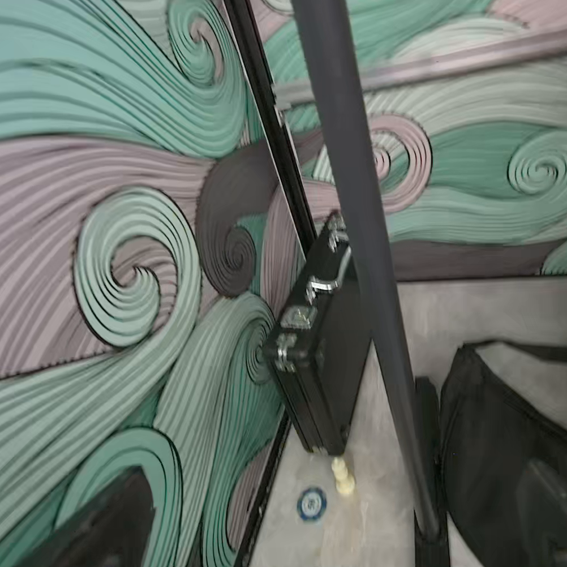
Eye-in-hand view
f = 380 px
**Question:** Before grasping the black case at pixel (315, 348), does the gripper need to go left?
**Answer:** yep

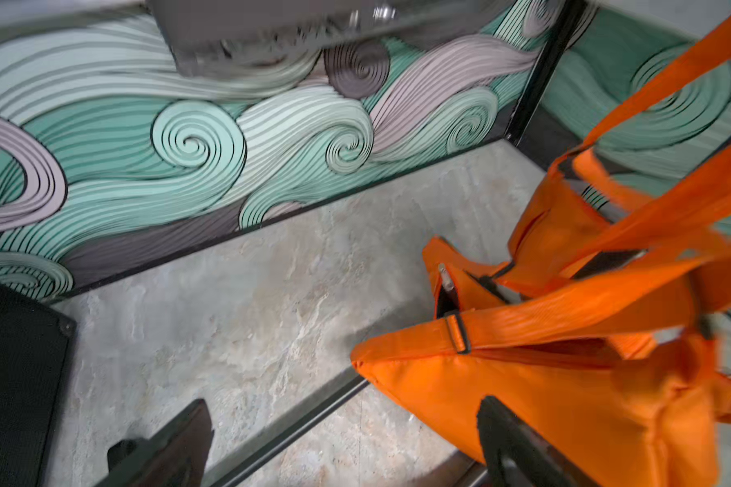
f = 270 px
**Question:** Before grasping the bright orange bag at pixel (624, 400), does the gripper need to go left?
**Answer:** nope

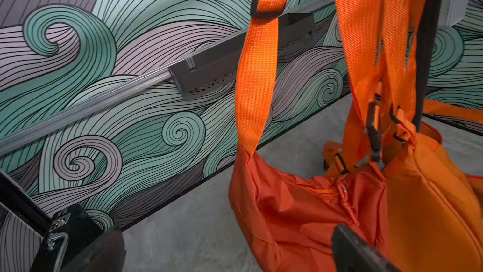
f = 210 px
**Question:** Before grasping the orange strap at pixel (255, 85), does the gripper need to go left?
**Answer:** nope

